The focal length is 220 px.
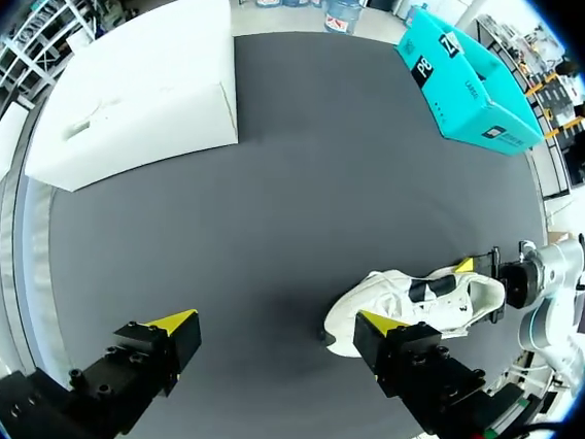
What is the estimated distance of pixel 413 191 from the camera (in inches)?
12.70

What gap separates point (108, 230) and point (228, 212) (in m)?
0.222

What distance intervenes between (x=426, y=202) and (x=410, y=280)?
144 millimetres

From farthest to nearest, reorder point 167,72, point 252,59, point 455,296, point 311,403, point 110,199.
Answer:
point 252,59 > point 110,199 > point 311,403 > point 455,296 > point 167,72

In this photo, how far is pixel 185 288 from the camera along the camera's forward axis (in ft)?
0.889

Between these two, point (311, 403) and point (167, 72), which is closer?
point (167, 72)

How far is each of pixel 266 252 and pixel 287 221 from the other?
0.172ft

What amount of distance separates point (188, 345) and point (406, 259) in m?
0.319

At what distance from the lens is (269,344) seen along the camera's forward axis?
0.884 ft

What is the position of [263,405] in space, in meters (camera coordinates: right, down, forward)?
(-0.041, 0.295, 0.250)

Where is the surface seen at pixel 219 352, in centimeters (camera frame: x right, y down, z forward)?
(-10.4, 19.3, 26.0)

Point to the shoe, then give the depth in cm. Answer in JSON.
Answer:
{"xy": [418, 301], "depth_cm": 22.6}

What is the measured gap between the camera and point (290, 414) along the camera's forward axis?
9.84 inches

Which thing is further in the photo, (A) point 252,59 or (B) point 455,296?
(A) point 252,59

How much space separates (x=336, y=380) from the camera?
0.874ft

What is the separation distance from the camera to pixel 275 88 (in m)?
0.329

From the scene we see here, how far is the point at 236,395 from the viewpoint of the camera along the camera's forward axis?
0.250 m

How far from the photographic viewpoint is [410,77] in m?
0.371
